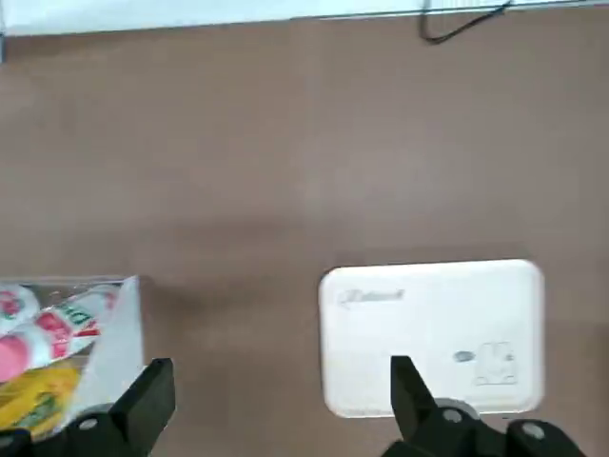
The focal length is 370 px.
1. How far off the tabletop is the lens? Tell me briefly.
The camera is 0.517 m above the tabletop.
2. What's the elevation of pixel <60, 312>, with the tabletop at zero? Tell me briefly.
Pixel <60, 312> is 0.128 m above the tabletop.
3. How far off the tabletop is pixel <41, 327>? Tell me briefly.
Relative to the tabletop, the height of pixel <41, 327> is 0.160 m.
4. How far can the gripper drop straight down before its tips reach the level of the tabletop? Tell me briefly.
The fingertips are 0.367 m off the tabletop.
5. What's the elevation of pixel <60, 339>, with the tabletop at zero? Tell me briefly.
Pixel <60, 339> is 0.147 m above the tabletop.
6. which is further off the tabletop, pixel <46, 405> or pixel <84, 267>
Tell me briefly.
Of pixel <46, 405> and pixel <84, 267>, pixel <46, 405> is higher.
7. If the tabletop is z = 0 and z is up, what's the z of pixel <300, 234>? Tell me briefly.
Measured up from the tabletop, pixel <300, 234> is at 0.000 m.
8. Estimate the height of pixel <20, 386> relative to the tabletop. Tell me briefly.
Measured up from the tabletop, pixel <20, 386> is at 0.156 m.
